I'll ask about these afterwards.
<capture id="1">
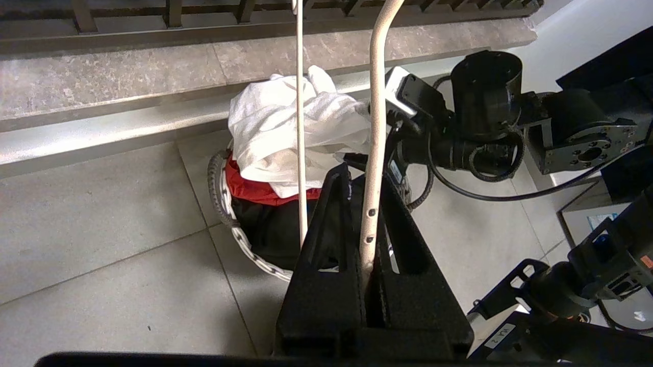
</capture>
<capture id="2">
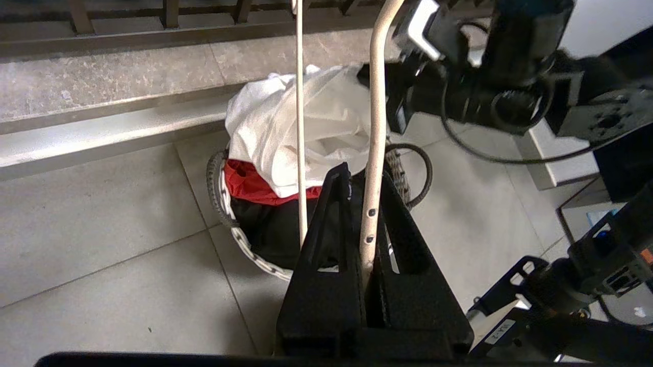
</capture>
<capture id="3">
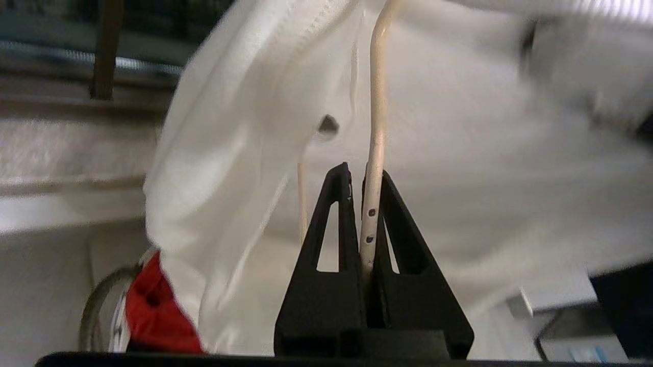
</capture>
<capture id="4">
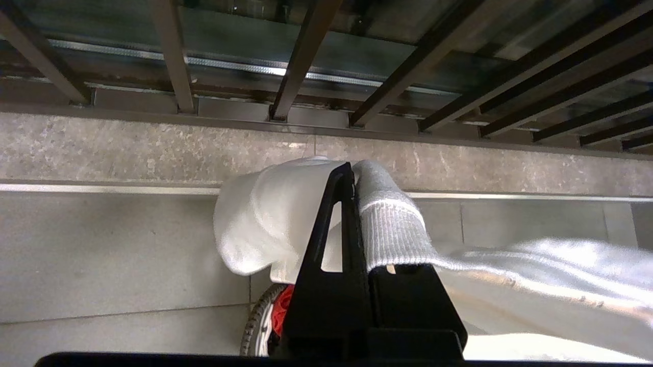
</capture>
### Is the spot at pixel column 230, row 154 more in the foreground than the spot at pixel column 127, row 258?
Yes

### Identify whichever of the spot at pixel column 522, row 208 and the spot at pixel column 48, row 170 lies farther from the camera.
spot at pixel column 522, row 208

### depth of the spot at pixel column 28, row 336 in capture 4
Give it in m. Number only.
0.631

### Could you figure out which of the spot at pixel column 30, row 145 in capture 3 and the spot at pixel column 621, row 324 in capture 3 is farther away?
spot at pixel column 621, row 324 in capture 3

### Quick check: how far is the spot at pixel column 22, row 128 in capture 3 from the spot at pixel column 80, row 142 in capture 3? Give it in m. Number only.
0.062

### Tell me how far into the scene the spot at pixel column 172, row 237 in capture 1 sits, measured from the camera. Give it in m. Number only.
0.808

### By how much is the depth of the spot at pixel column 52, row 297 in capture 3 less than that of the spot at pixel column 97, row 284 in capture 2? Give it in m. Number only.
0.118

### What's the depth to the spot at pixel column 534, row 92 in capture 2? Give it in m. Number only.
0.328

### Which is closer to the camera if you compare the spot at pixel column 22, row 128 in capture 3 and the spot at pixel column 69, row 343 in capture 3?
spot at pixel column 22, row 128 in capture 3

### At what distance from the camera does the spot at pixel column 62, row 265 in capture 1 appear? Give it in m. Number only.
0.697

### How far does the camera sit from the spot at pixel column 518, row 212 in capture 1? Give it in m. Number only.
1.422

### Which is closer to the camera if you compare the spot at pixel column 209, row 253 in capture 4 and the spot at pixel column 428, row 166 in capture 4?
spot at pixel column 428, row 166 in capture 4

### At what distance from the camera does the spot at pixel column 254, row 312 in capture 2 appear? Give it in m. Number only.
0.850

